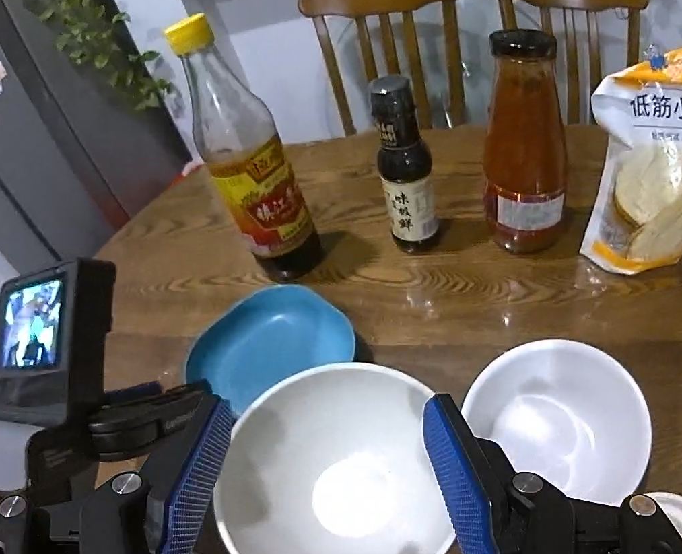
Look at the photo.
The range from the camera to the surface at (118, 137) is 44.3 inches.
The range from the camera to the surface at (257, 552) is 7.4 inches.
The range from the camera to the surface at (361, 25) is 39.1 inches.
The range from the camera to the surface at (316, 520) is 9.2 inches.
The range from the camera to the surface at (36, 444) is 4.7 inches.
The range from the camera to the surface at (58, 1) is 30.8 inches.
